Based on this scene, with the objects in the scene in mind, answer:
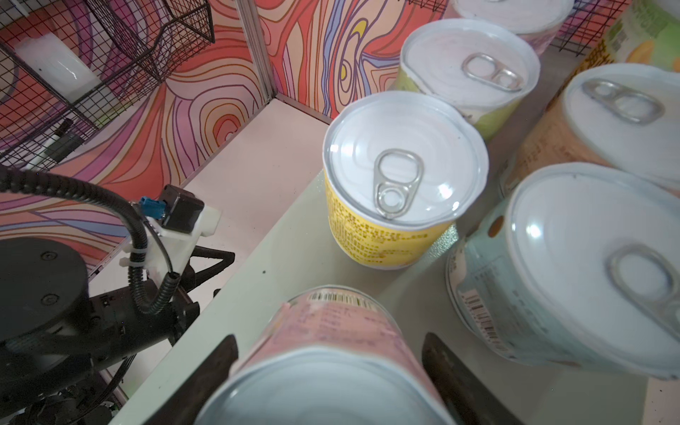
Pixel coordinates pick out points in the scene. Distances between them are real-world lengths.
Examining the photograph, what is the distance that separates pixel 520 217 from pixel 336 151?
0.08 metres

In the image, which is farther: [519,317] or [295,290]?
[295,290]

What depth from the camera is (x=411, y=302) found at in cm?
14.2

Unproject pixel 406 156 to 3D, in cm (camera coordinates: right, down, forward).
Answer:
(3.8, -2.4, 11.3)

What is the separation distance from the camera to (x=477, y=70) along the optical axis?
135mm

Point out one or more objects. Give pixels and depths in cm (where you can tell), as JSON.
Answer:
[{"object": "yellow can", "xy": [401, 176], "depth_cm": 10.9}, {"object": "green can", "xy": [468, 62], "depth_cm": 13.8}, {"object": "light blue can", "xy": [574, 265], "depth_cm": 8.7}, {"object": "pink can", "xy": [331, 316]}]

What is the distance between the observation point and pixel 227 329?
0.462 feet

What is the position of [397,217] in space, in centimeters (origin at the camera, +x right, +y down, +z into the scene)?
(3.0, 0.2, 10.1)

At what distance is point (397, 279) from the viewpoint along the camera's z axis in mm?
148

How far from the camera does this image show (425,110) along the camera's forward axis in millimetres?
122

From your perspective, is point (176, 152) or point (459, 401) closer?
point (459, 401)

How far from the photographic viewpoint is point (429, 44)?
0.15 meters

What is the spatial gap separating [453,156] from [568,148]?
0.06 metres

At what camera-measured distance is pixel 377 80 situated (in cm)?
54.5

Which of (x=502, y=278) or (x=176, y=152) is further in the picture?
(x=176, y=152)

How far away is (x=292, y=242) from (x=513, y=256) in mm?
119

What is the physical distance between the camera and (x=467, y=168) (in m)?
0.11

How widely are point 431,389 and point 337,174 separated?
0.08 metres
